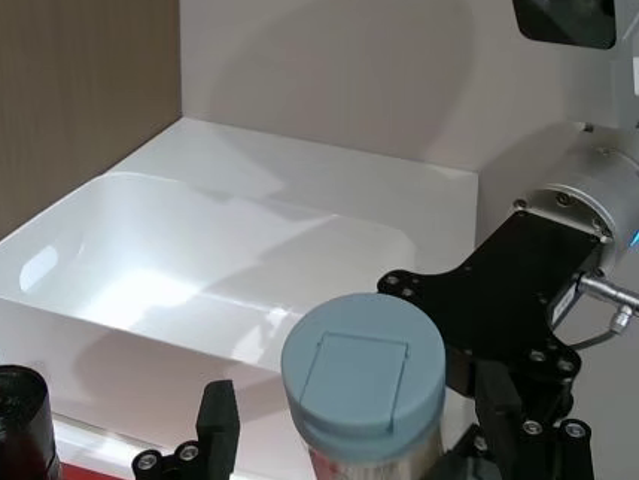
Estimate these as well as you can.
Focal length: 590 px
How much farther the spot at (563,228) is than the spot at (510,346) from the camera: 0.055 m.
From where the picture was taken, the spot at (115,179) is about 0.545 m away.
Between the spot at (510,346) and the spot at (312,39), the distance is 0.705 m.
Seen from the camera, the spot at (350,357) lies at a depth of 0.174 m.
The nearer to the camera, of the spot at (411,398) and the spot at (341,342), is the spot at (411,398).
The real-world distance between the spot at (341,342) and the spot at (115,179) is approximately 0.425 m.
